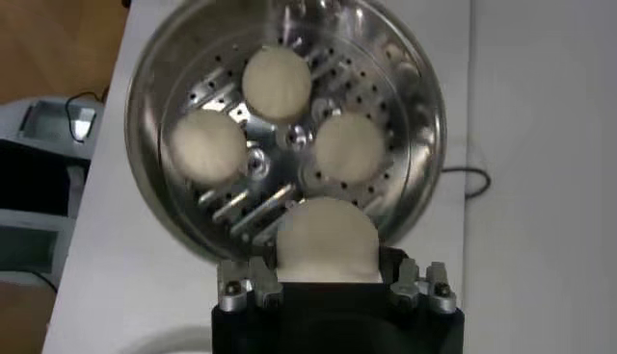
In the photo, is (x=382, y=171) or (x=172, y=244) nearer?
(x=382, y=171)

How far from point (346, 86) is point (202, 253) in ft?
0.817

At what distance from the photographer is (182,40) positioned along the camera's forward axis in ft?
1.057

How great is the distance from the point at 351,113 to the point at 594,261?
1.662 feet

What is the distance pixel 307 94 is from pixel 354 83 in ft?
0.233

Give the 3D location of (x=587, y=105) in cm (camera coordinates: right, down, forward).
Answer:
(49.2, -13.1, 55.9)

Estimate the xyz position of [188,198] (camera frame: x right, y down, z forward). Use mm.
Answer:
(-132, 22, 336)

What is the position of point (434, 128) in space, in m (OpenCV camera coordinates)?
(0.120, -0.049, 0.308)

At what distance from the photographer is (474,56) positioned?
571mm

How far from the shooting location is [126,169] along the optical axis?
478 millimetres

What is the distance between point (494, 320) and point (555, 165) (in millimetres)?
284

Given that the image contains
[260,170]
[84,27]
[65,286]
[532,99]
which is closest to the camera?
[260,170]

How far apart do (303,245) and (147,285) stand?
1.140ft

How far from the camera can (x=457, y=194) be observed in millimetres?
528

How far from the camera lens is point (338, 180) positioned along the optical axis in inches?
13.82

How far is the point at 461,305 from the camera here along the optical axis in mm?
492

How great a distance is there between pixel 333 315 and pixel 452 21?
0.633 m

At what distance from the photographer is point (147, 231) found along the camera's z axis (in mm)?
466

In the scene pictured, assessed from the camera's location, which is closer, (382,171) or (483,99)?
(382,171)

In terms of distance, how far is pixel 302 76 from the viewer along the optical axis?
0.338 metres

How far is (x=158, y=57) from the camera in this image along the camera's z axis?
0.300 m

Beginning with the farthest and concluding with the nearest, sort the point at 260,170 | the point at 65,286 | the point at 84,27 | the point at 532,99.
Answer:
the point at 84,27, the point at 532,99, the point at 65,286, the point at 260,170

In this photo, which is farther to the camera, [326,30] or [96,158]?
[96,158]
